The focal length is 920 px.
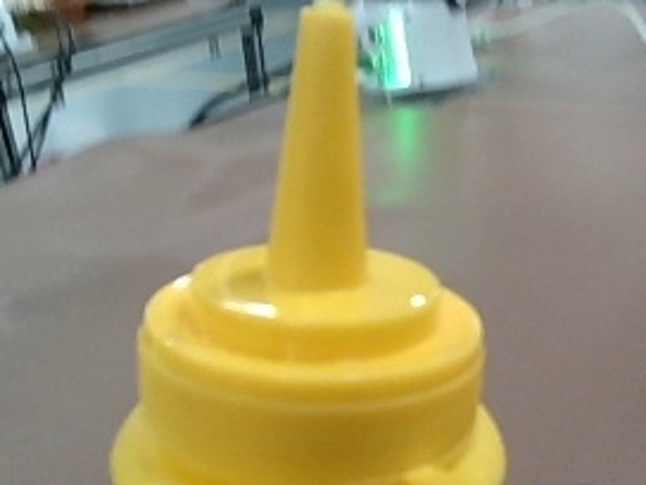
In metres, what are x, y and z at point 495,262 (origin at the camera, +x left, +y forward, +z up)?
(-0.127, 0.674, -0.016)

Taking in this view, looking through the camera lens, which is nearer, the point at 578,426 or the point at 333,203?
the point at 333,203

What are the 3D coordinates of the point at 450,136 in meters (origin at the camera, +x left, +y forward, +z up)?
(-0.136, 0.990, 0.110)

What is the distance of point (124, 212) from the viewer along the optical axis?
0.849 meters

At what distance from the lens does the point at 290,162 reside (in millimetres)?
94

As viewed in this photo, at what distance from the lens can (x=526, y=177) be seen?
2.771ft

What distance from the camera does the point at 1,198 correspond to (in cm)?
91.8

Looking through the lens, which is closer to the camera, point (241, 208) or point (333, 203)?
point (333, 203)

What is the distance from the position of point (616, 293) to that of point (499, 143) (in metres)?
0.363

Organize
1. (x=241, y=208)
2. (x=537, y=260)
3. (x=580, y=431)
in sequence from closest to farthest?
(x=580, y=431) → (x=537, y=260) → (x=241, y=208)

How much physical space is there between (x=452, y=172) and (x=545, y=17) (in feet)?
2.646

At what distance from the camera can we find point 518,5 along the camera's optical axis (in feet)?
5.557

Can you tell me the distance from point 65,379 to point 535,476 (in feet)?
0.976

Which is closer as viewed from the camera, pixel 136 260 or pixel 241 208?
pixel 136 260

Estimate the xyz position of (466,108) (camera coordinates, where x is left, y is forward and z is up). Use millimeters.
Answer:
(-168, 1088, 154)

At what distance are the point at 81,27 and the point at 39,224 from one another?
126.0 cm

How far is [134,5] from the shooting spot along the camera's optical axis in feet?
7.226

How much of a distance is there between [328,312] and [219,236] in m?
0.685

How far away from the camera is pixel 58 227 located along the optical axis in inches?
32.68

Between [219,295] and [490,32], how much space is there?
58.27 inches

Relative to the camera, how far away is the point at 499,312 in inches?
23.62

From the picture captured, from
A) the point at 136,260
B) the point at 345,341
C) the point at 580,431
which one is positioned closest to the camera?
the point at 345,341

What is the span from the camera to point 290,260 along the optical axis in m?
0.094
